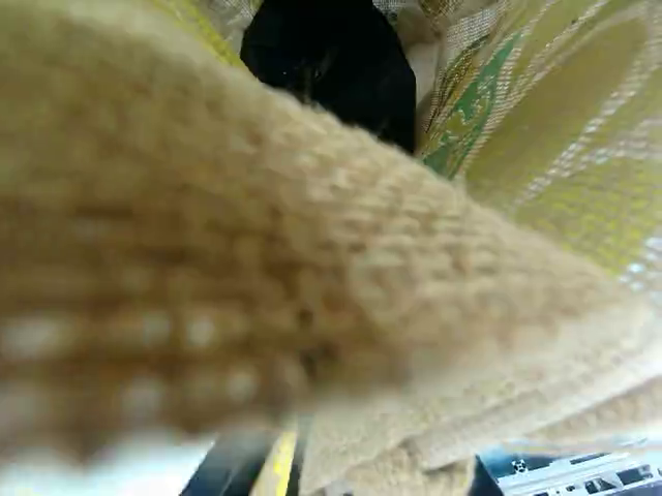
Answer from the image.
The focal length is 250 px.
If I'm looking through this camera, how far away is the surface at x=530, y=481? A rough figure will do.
About 40 cm
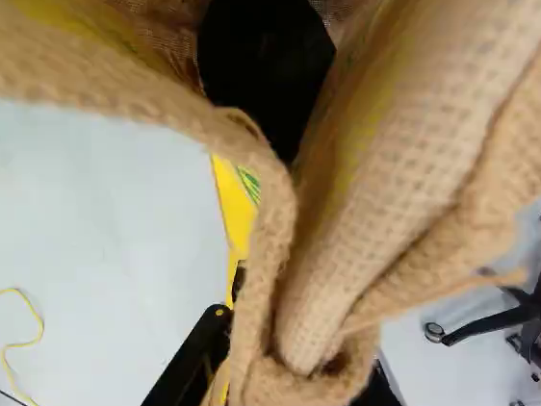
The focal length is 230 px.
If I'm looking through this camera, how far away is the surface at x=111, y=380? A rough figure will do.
About 118 cm
